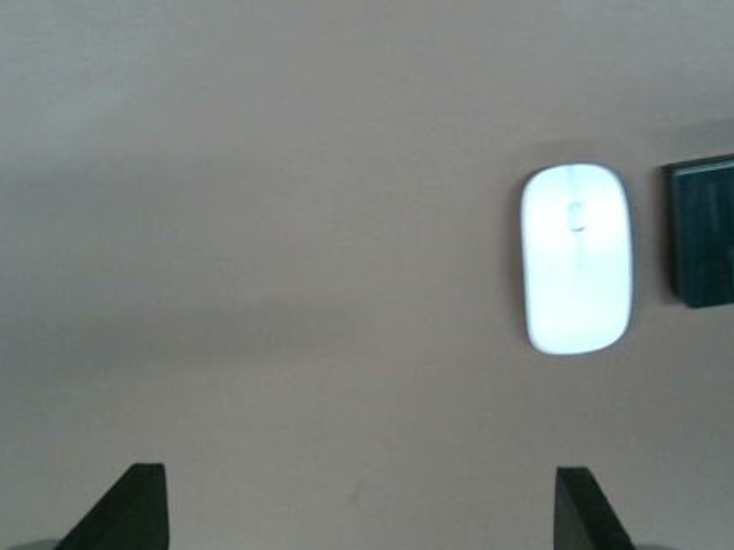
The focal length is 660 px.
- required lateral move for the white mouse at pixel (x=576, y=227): right
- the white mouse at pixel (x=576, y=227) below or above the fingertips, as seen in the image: above
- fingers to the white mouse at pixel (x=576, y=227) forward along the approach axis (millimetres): 200
